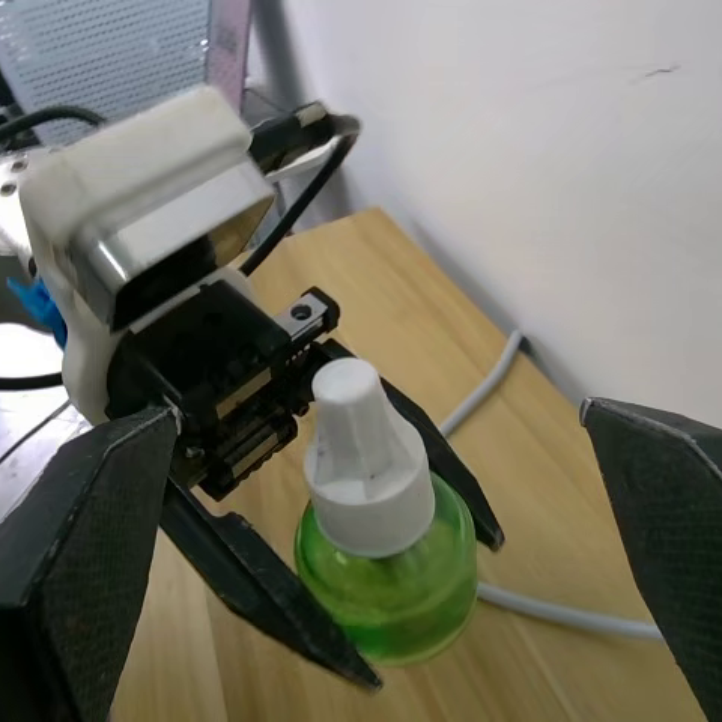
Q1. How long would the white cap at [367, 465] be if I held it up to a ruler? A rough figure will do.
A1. 5cm

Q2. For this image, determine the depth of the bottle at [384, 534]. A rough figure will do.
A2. 13cm

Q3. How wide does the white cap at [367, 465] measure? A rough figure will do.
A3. 3cm

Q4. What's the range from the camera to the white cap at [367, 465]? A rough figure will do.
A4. 13cm

